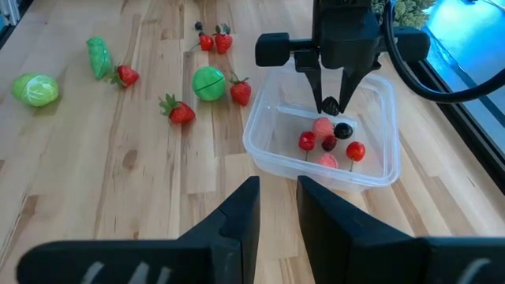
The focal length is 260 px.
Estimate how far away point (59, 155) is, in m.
0.330
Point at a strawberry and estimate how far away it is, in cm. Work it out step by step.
Position in the image: (179, 113)
Edge pixels: (169, 117), (182, 101)
Apparent size = √((182 - 169)² + (117 - 101)²) = 21 px
Actual size ≈ 2.8 cm
Distance from the camera = focal length × actual size / apparent size = 260 × 2.8 / 21 = 34.7 cm
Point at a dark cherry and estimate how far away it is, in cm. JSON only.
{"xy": [342, 131], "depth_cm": 35.3}
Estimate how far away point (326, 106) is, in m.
0.355
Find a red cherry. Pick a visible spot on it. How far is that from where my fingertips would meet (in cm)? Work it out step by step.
Where the fingertips would meet: at (281, 187), depth ≈ 10.9 cm
Red cherry: at (355, 151), depth ≈ 33.7 cm
Ahead = object depth - fingertip depth = 33.7 - 10.9 = 22.8 cm
Right of the fingertips ≈ 11.9 cm
Down from the fingertips ≈ -0.9 cm
Distance = √(ahead² + right² + down²) = √(22.8² + 11.9² + (-0.9)²) = 25.7 cm
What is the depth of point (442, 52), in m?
1.939
